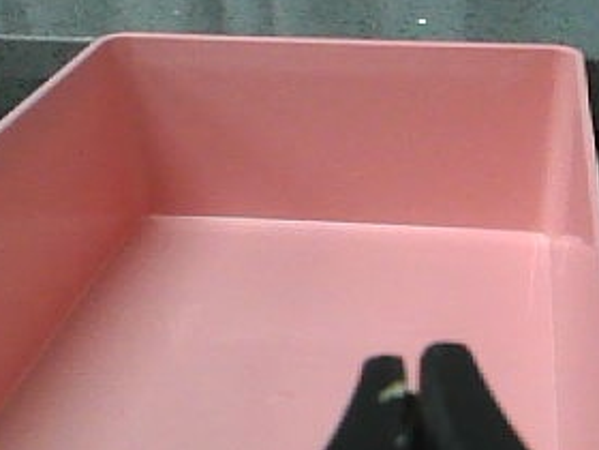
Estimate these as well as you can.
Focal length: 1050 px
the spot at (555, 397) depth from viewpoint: 42.1 cm.
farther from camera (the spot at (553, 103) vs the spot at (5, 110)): The spot at (5, 110).
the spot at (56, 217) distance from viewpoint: 47.7 cm.
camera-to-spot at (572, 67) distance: 48.5 cm.
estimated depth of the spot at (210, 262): 52.8 cm.
